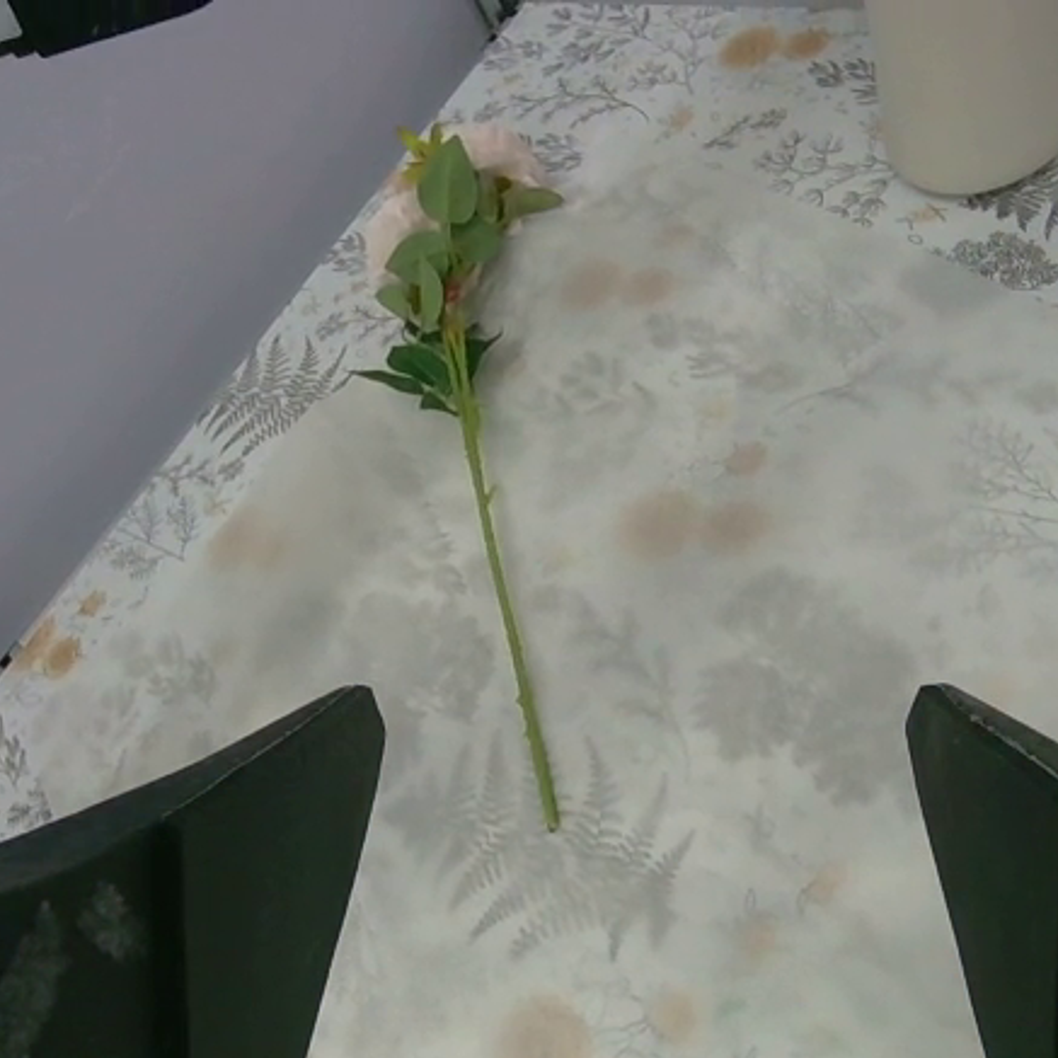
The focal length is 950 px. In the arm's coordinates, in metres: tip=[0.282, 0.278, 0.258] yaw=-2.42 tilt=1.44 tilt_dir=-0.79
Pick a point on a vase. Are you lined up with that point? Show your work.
Vase: pixel (981, 78)
Spot straight below the gripper: (907, 973)
Offset right in the image ~ 0.102 m
Offset up in the image ~ 0.361 m
Image right, in the arm's axes = (cos(yaw), sin(yaw)) = (cos(-2.42), sin(-2.42)) = (-0.751, -0.661)
Image up, in the arm's axes = (-sin(yaw), cos(yaw)) = (0.661, -0.751)
Move = offset right * image right + offset up * image up = 0.102 * (-0.751, -0.661) + 0.361 * (0.661, -0.751) = (0.162, -0.339) m
New position = tip + move = (0.282, 0.278) + (0.162, -0.339) = (0.444, -0.061) m
Distance to move = sqrt(0.162**2 + (-0.339)**2) = 0.376 m
Lined up (within 0.02 m)? 0.376 >= 0.02, so no
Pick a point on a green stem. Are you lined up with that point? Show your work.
Green stem: pixel (463, 393)
Spot straight below the gripper: (907, 973)
Offset right in the image ~ -0.193 m
Offset up in the image ~ 0.314 m
Image right, in the arm's axes = (cos(yaw), sin(yaw)) = (cos(-2.42), sin(-2.42)) = (-0.751, -0.661)
Image up, in the arm's axes = (-sin(yaw), cos(yaw)) = (0.661, -0.751)
Move = offset right * image right + offset up * image up = -0.193 * (-0.751, -0.661) + 0.314 * (0.661, -0.751) = (0.352, -0.108) m
New position = tip + move = (0.282, 0.278) + (0.352, -0.108) = (0.634, 0.170) m
Distance to move = sqrt(0.352**2 + (-0.108)**2) = 0.368 m
Lined up (within 0.02 m)? 0.368 >= 0.02, so no
